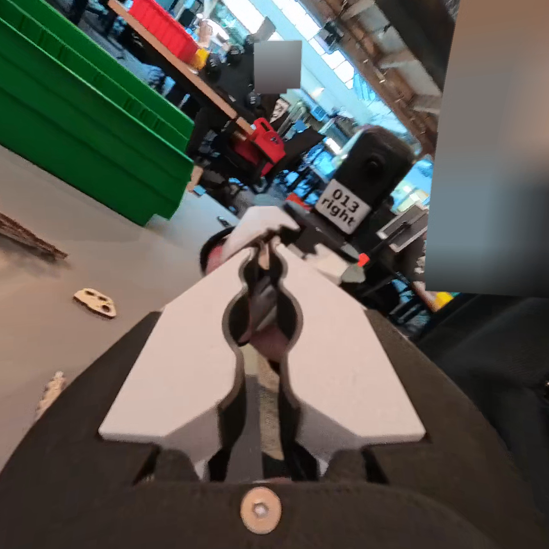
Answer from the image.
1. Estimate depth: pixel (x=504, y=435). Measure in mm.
181 millimeters
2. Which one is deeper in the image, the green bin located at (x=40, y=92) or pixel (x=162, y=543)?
The green bin located at (x=40, y=92)
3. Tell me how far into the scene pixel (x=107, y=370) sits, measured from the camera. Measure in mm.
75 millimeters
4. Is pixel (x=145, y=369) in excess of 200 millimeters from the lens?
Nope
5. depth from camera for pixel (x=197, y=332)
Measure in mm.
86 millimeters
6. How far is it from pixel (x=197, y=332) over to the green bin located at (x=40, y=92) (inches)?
12.9 inches
